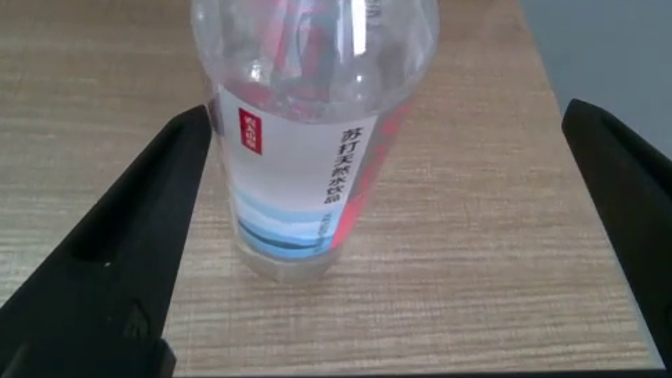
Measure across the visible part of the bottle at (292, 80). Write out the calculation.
Physical span ≈ 4.7 cm
Opposite edges: (206, 73), (410, 91)
Span in pixels = √((410 − 206)² + (91 − 73)²) = 205 px
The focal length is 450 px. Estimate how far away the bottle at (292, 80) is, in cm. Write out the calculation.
Distance from the camera = focal length × physical span ÷ span in pixels = 450 × 4.7 ÷ 205 = 10.3 cm
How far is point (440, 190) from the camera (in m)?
0.273
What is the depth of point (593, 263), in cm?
26.6
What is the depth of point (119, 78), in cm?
27.0
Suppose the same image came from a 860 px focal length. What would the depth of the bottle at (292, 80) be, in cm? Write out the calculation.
Distance from the camera = focal length × physical span ÷ span in pixels = 860 × 4.7 ÷ 205 = 19.7 cm
